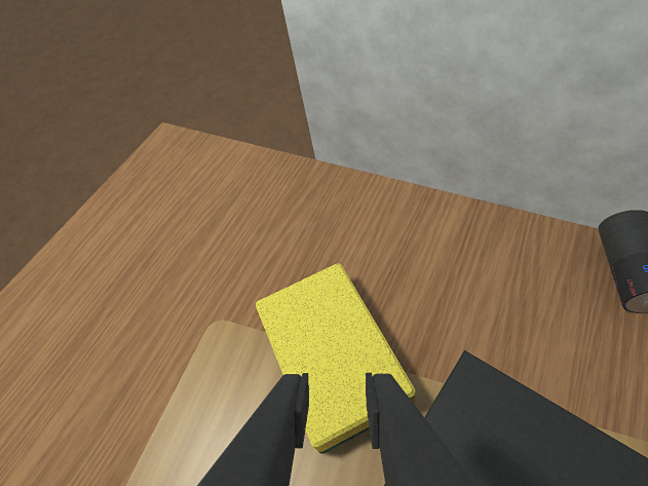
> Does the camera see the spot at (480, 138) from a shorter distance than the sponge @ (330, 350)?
Nope.
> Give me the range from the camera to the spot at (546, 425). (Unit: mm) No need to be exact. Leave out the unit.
180
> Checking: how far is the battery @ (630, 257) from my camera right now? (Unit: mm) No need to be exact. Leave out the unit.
267
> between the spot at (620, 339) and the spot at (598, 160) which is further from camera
spot at (598, 160)
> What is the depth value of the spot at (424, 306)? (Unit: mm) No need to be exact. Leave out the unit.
298
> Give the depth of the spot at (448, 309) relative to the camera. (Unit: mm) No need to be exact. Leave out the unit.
294
